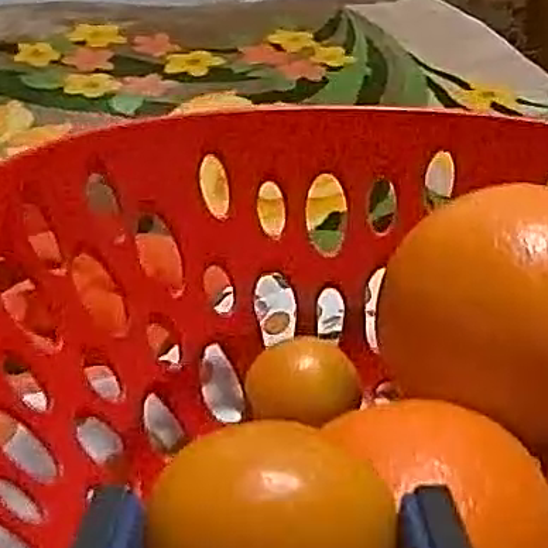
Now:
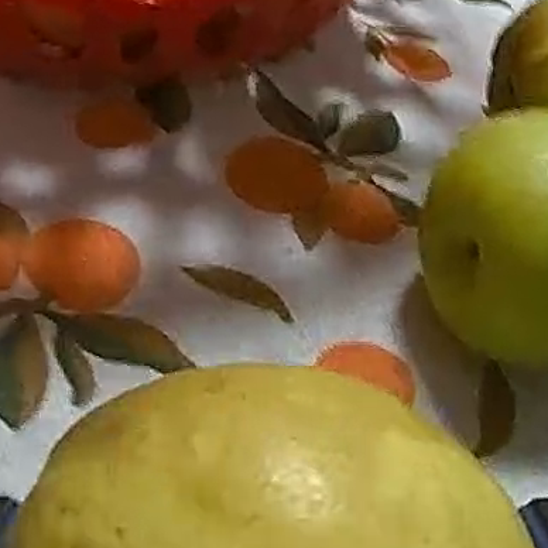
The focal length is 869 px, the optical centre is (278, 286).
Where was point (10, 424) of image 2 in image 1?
out of view
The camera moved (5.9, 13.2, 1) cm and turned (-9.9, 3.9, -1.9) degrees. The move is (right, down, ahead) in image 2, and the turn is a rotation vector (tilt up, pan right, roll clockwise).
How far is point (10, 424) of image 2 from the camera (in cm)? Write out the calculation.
Match in image 1: out of view, so can't triangulate
Depth ~ 15.2 cm
